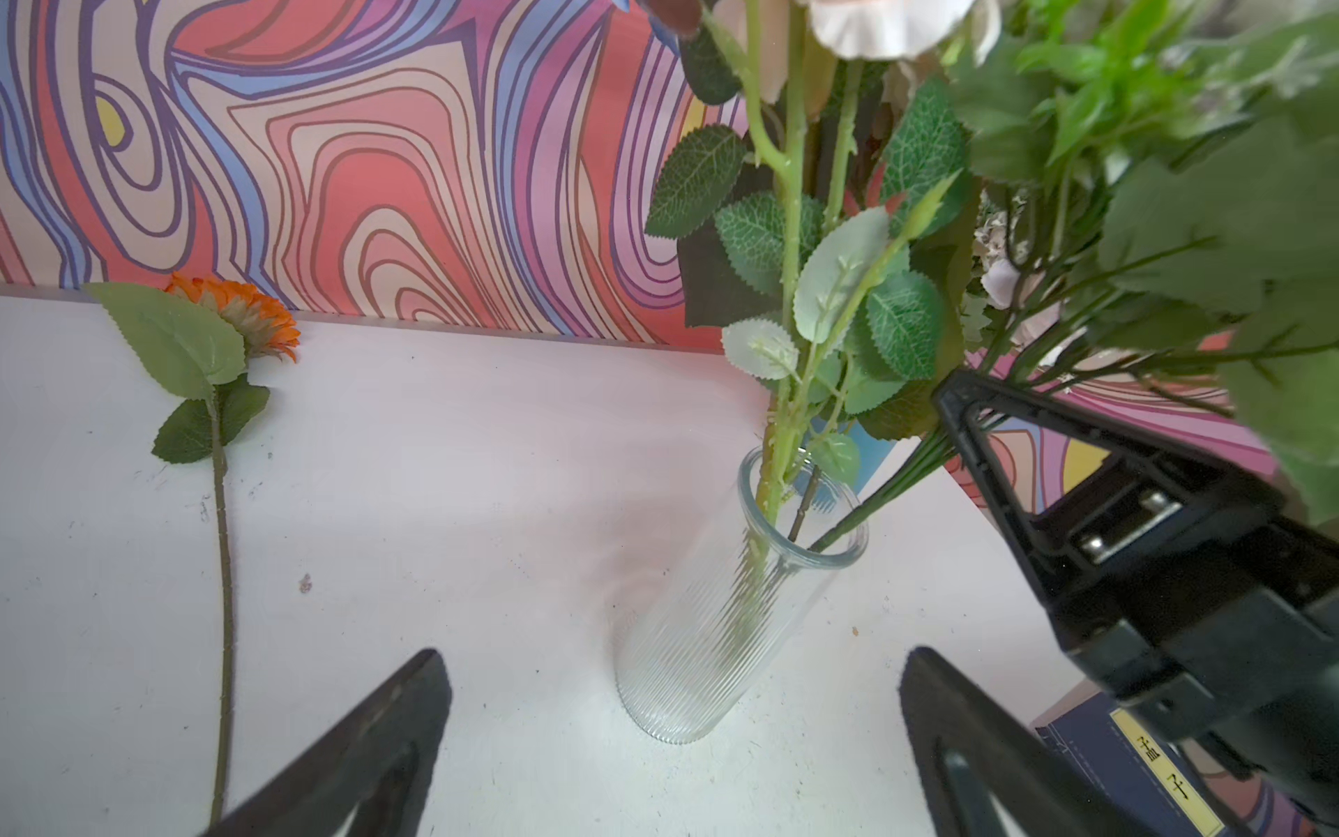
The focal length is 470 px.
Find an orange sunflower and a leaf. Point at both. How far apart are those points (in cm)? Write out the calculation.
Orange sunflower: at (253, 312), depth ≈ 38.0 cm
Leaf: at (690, 204), depth ≈ 16.4 cm
Gap in the image plane ≈ 34.8 cm
Depth gap = 38.0 − 16.4 = 21.6 cm
Straight-line distance = √(gap in the image plane² + depth gap²) = √(34.8² + 21.6²) = 41.0 cm
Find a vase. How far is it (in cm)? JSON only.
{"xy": [736, 600], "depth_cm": 23.0}
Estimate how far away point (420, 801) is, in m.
0.086
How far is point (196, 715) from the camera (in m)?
0.247
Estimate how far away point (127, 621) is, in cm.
26.3
